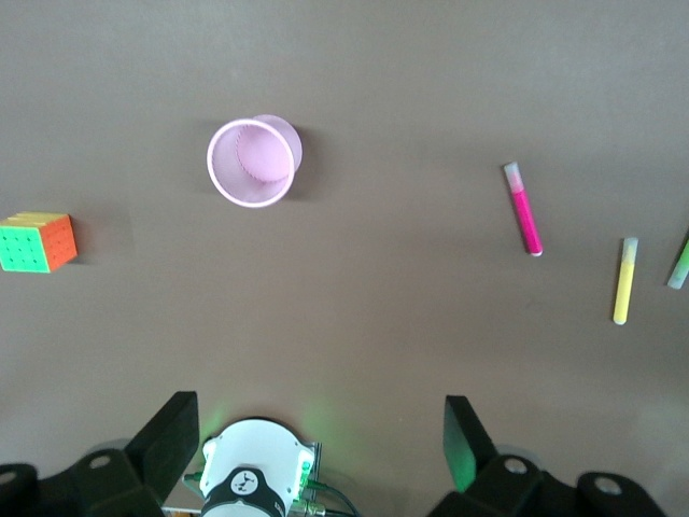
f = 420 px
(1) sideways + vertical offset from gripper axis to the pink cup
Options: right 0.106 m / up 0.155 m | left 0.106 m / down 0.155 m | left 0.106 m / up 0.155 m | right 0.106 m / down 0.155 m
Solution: left 0.106 m / up 0.155 m
